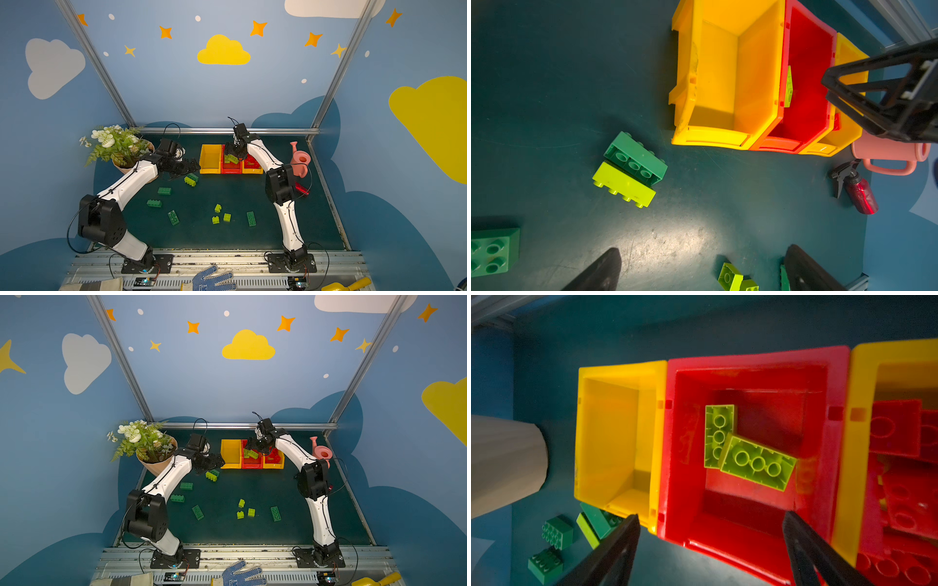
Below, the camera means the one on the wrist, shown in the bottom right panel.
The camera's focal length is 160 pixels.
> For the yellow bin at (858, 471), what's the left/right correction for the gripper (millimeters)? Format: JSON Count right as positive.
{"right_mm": 81}
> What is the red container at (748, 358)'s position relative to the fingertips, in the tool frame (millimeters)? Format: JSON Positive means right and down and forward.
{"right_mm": 31, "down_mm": -78, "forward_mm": 58}
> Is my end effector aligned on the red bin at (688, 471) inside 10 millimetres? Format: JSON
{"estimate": false}
